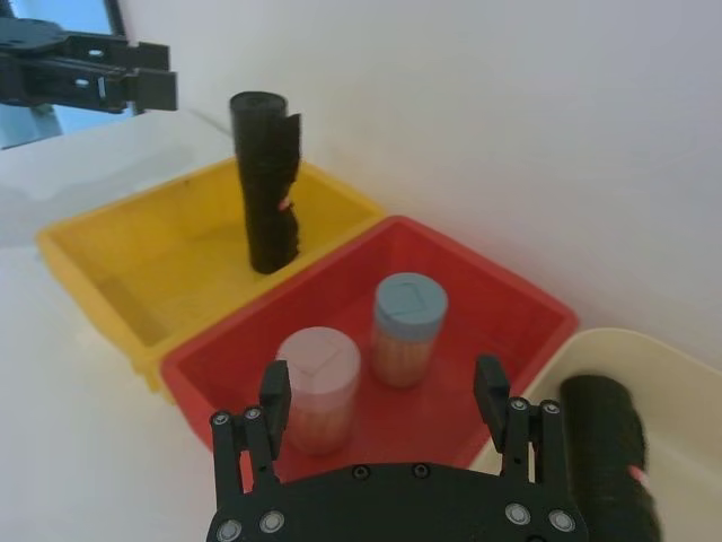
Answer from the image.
Point to any garbage bag.
=> (604, 447)
In three-dimensional space, how far apart are the spot at (120, 524) and the spot at (253, 300)? In inches, please. Tell me briefly.
=> I'd say 6.4 inches.
What's the distance from my viewpoint to the spot at (623, 92)? In inches, please. Tell me briefly.
=> Close to 11.4 inches.
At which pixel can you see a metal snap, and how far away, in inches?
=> The camera can't see the metal snap from here.
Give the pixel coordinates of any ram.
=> The camera can't see the ram from here.
